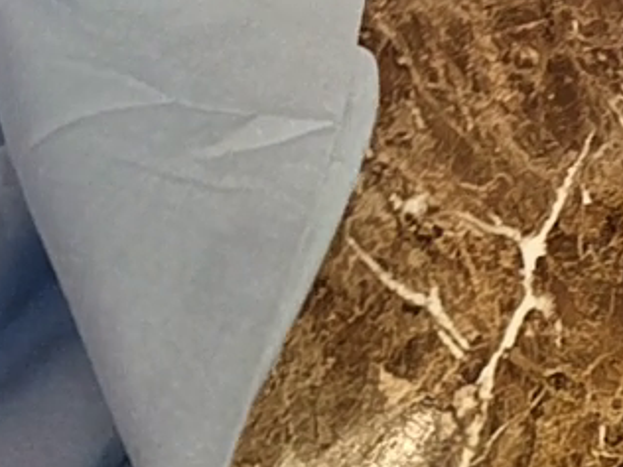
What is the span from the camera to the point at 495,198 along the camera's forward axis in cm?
31.4

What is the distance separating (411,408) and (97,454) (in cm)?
12.0

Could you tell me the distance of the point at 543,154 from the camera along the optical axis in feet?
1.11

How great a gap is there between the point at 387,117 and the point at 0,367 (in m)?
0.20

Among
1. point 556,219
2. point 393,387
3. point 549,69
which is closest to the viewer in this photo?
point 393,387

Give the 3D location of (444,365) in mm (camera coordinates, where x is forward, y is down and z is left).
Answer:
(270, 53, -55)

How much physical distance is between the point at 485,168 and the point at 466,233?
39 mm

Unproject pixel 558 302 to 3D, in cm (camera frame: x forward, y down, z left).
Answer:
(30.8, 3.4, -11.8)

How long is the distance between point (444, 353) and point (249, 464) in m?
0.09

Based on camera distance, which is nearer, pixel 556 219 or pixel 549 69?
pixel 556 219

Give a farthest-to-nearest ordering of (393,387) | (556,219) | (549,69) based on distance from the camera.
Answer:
(549,69), (556,219), (393,387)

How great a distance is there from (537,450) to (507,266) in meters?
0.08

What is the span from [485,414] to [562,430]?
45 millimetres

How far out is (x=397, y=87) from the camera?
12.34 inches

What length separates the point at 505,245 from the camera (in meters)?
0.31

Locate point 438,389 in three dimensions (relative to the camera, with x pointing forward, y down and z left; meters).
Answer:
(0.265, 0.062, -0.052)

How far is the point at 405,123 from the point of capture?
30.8 centimetres

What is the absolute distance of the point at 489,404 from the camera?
27.3 cm

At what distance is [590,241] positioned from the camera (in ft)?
1.09

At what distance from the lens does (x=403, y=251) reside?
0.922ft

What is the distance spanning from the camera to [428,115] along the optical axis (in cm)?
31.6
